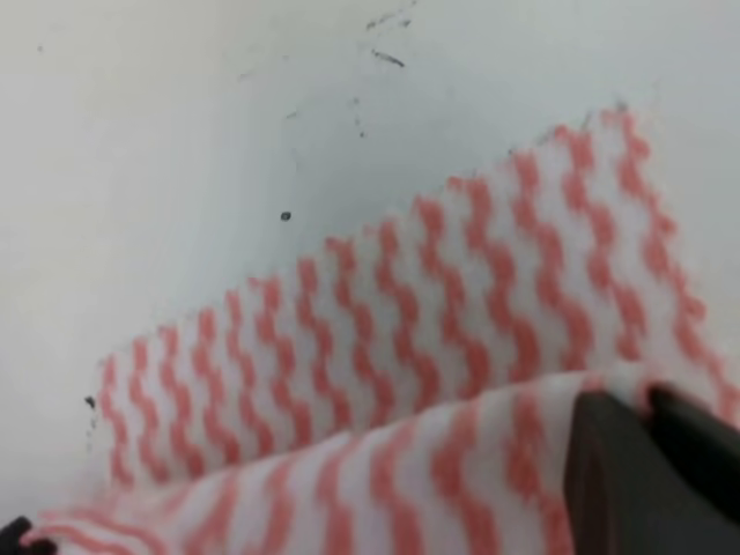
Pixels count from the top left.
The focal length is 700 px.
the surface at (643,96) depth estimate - 7.2 inches
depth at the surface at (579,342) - 6.8 inches
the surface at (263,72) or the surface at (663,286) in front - the surface at (663,286)
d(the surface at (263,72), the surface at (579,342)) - 5.7 inches
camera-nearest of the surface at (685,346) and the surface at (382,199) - the surface at (685,346)
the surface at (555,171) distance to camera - 7.4 inches
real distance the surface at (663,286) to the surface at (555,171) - 1.6 inches
